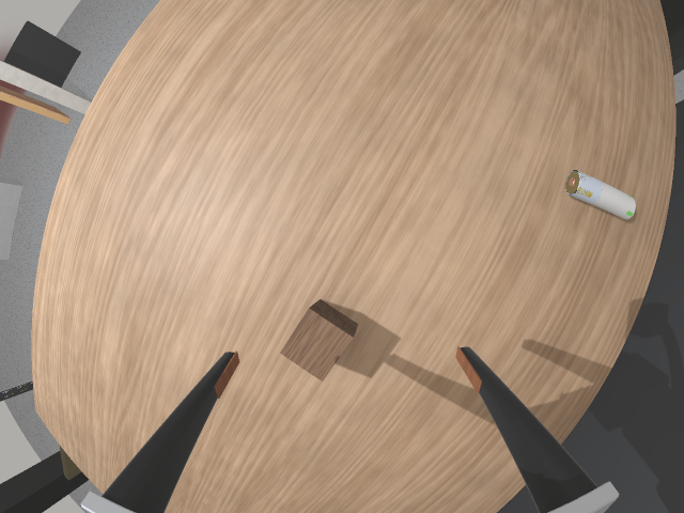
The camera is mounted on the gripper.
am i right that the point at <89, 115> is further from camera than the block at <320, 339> Yes.
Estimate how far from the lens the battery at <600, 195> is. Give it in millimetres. 158 mm.
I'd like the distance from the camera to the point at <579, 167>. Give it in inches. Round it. 7 in.
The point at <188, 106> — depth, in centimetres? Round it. 22 cm.
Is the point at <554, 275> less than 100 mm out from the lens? No.
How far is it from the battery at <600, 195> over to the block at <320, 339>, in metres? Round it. 0.23 m.
